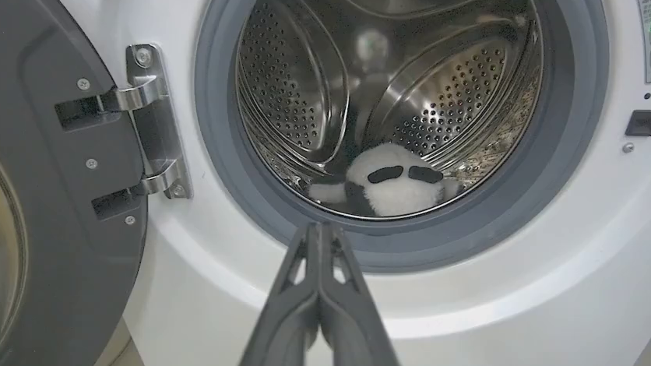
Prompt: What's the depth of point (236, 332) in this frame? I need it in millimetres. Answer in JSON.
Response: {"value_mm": 438}

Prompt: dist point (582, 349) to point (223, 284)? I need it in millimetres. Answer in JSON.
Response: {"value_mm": 413}

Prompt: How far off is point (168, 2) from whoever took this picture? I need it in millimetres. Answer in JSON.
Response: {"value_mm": 302}

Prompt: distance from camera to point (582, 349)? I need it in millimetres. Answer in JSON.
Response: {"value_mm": 416}

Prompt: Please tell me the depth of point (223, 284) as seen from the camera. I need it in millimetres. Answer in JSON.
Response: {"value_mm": 411}

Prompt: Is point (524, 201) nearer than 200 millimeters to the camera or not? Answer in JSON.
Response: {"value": false}

